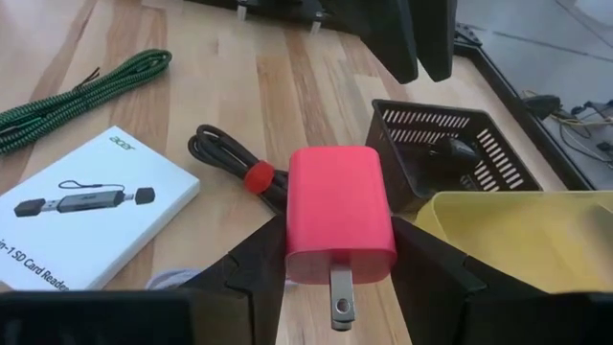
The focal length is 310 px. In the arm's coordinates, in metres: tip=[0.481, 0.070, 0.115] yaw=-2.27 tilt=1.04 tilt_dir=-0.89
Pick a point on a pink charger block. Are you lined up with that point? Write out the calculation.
Pink charger block: pixel (341, 216)
Where the gripper would land if it went straight down: (337, 226)
Offset right in the image ≈ -0.006 m
Offset up in the image ≈ -0.007 m (as if seen from straight overhead; perspective puts the point's pixel above the landing spot)
Image right, in the arm's axes = (cos(yaw), sin(yaw)) = (cos(-2.27), sin(-2.27)) = (-0.644, -0.765)
Image up, in the arm's axes = (-sin(yaw), cos(yaw)) = (0.765, -0.644)
Move = offset right × image right + offset up × image up = -0.006 × (-0.644, -0.765) + (-0.007) × (0.765, -0.644) = (-0.001, 0.009) m
Goal = tip + move = (0.481, 0.070) + (-0.001, 0.009) = (0.480, 0.079) m
Length of the move = √((-0.001)² + 0.009²) = 0.009 m
Lined up (within 0.02 m)? 0.009 < 0.02, so yes
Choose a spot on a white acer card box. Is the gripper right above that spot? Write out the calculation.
White acer card box: pixel (86, 207)
Where the gripper would land if it went straight down: (337, 226)
Offset right in the image ≈ -0.125 m
Offset up in the image ≈ 0.053 m
Image right, in the arm's axes = (cos(yaw), sin(yaw)) = (cos(-2.27), sin(-2.27)) = (-0.644, -0.765)
Image up, in the arm's axes = (-sin(yaw), cos(yaw)) = (0.765, -0.644)
Move = offset right × image right + offset up × image up = -0.125 × (-0.644, -0.765) + 0.053 × (0.765, -0.644) = (0.121, 0.061) m
Goal = tip + move = (0.481, 0.070) + (0.121, 0.061) = (0.602, 0.131) m
Length of the move = √(0.121² + 0.061²) = 0.136 m
Lined up (within 0.02 m)? 0.136 ≥ 0.02, so no
